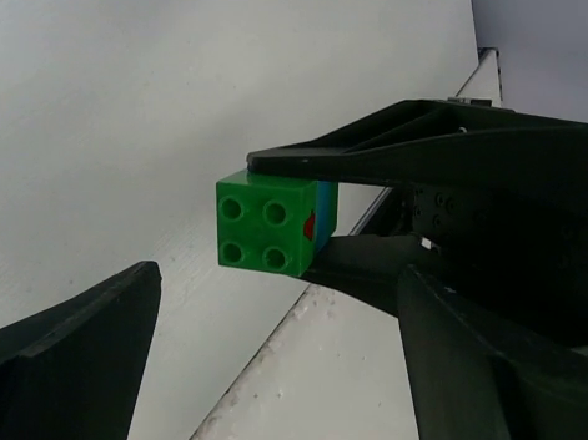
The forward distance from the fingertips along the gripper's pointing direction to the green brick at pixel (266, 211) is 1.0 inches.
